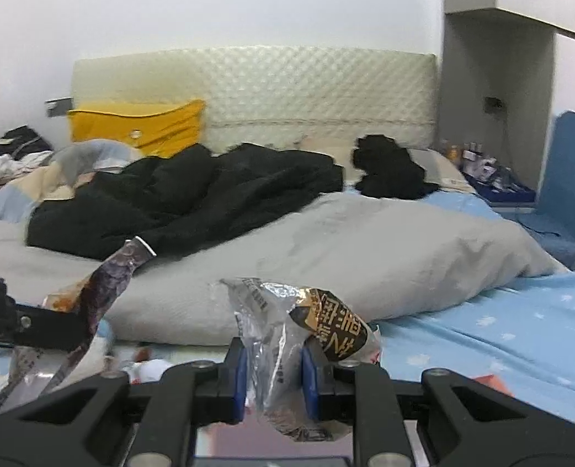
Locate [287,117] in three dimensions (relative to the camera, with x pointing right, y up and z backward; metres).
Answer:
(0.001, 0.545, -1.864)

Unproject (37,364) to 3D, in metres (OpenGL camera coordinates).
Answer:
(-0.113, -0.059, -0.154)

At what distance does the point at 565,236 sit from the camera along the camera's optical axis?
4.775 ft

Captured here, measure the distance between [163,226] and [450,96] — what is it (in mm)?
1704

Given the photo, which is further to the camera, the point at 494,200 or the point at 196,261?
the point at 494,200

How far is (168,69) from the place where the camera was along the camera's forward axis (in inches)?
68.30

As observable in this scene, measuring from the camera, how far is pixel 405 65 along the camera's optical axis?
1830mm

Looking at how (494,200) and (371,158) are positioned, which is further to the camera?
(494,200)

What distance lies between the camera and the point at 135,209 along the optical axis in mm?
818

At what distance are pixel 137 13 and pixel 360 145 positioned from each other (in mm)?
1261

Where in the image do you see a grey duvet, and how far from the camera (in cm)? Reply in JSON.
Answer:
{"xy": [347, 250], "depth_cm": 78.0}

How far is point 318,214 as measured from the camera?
0.892 m

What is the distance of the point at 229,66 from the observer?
1.775 m

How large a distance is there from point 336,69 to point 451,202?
87.5 centimetres

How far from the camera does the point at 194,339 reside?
0.626 m

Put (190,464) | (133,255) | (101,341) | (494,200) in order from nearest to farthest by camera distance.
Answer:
1. (190,464)
2. (133,255)
3. (101,341)
4. (494,200)

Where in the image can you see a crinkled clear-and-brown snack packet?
(303, 321)

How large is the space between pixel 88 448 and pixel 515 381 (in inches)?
26.13

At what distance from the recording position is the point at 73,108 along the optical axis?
1.768 meters
